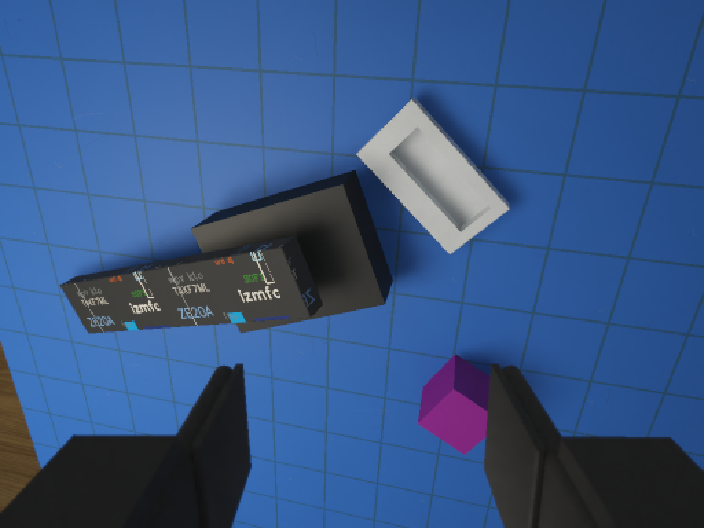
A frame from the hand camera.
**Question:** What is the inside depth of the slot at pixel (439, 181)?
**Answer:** approx. 0.9 centimetres

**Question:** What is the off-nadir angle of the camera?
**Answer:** approx. 28 degrees

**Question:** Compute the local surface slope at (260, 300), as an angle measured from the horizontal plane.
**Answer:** approx. 13 degrees

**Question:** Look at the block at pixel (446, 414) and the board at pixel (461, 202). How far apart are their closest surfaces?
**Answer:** approx. 7.6 centimetres

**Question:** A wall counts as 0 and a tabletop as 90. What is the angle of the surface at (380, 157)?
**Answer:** approx. 90 degrees

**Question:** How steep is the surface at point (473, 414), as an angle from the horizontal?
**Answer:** approx. 0 degrees

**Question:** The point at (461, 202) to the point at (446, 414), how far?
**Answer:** approx. 13.0 centimetres

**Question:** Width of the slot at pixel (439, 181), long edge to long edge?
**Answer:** approx. 2.1 centimetres

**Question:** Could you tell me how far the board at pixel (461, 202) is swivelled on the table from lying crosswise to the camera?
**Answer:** approx. 45 degrees

